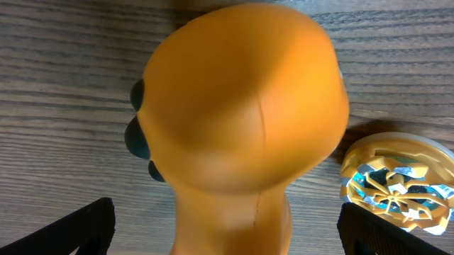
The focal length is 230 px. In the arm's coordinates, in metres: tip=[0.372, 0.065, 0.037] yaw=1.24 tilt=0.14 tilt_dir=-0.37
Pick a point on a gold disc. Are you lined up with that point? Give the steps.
Gold disc: at (397, 184)
Going straight down, the gripper lands at: (225, 209)
Offset right in the picture ~ 0.079 m
Offset up in the picture ~ 0.002 m
Picture right, in the arm's axes = (cos(yaw), sin(yaw)) = (cos(1.24), sin(1.24)) = (0.325, 0.946)
Picture up, in the arm's axes = (-sin(yaw), cos(yaw)) = (-0.946, 0.325)
Move = offset right * picture right + offset up * picture up = 0.079 * (0.325, 0.946) + 0.002 * (-0.946, 0.325) = (0.024, 0.075) m
Target = tip + move = (0.372, 0.065) + (0.024, 0.075) = (0.396, 0.140) m
Length of the move = sqrt(0.024**2 + 0.075**2) = 0.079 m
Lined up (within 0.02 m)? 0.079 >= 0.02, so no
